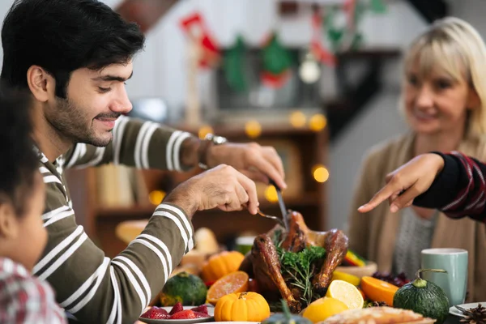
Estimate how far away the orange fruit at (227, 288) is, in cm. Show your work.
Opposite edges: (206, 295), (248, 278)
Physical size ≈ 8.3 cm
Size in pixels = √((248 − 206)² + (295 − 278)²) = 45 px
Focal length ≈ 1050 px
Distance from the camera = focal length × physical size / size in pixels = 1050 × 8.3 / 45 = 193.7 cm
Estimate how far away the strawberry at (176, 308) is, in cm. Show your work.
Opposite edges: (168, 312), (183, 306)
Physical size ≈ 2.7 cm
Size in pixels = √((183 − 168)² + (312 − 306)²) = 16 px
Distance from the camera = focal length × physical size / size in pixels = 1050 × 2.7 / 16 = 177.2 cm
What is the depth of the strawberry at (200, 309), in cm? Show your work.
Opposite edges: (190, 309), (208, 313)
Physical size ≈ 3.1 cm
Size in pixels = √((208 − 190)² + (313 − 309)²) = 18 px
Distance from the camera = focal length × physical size / size in pixels = 1050 × 3.1 / 18 = 180.8 cm
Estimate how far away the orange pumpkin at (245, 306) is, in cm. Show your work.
Opposite edges: (214, 307), (269, 308)
Physical size ≈ 9.0 cm
Size in pixels = √((269 − 214)² + (308 − 307)²) = 55 px
Distance from the camera = focal length × physical size / size in pixels = 1050 × 9.0 / 55 = 171.8 cm
